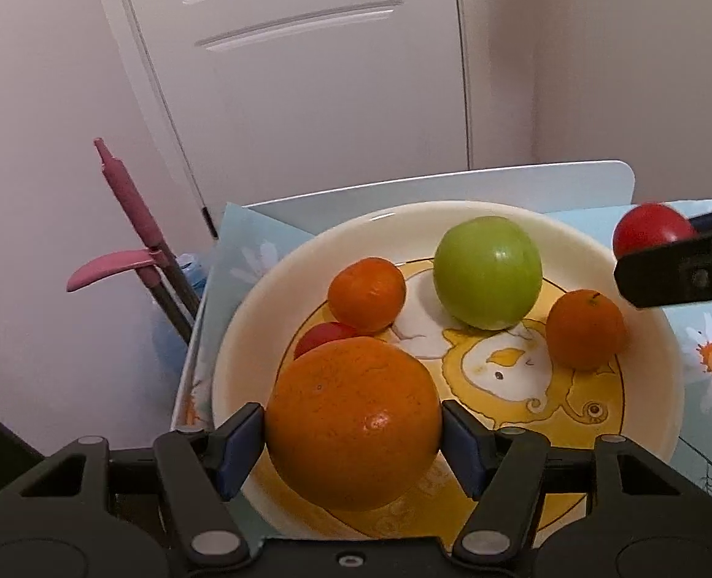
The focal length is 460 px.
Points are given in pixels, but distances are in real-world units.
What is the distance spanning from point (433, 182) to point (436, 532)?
19.4 cm

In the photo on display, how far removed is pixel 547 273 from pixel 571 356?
0.063m

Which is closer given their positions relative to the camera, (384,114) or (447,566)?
(447,566)

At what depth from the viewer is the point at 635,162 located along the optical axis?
2.219ft

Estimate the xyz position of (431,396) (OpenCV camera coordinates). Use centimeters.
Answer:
(2.3, 3.3, 13.5)

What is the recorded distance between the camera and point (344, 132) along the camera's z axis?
113.5cm

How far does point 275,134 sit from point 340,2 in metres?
0.382

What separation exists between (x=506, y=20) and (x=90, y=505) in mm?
1178

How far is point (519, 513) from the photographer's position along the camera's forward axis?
6.4 centimetres

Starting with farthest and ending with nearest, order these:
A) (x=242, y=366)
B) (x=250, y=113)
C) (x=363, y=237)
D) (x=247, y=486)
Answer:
(x=250, y=113), (x=363, y=237), (x=242, y=366), (x=247, y=486)

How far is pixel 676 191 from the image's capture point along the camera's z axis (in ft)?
1.867

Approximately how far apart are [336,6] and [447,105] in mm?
378

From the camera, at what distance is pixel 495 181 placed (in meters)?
0.268

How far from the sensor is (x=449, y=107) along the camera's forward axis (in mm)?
1092

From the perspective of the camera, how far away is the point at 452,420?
0.125m

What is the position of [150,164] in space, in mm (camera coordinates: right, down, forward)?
(-530, -326, 1073)

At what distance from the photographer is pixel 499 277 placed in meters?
0.196

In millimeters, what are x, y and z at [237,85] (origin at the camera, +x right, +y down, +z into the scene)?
(-289, -504, 1026)

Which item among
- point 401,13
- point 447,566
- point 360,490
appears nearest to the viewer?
point 447,566

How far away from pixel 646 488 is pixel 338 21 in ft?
3.577

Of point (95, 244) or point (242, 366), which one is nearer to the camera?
point (242, 366)

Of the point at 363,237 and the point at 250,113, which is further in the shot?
the point at 250,113

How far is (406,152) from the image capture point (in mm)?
1182
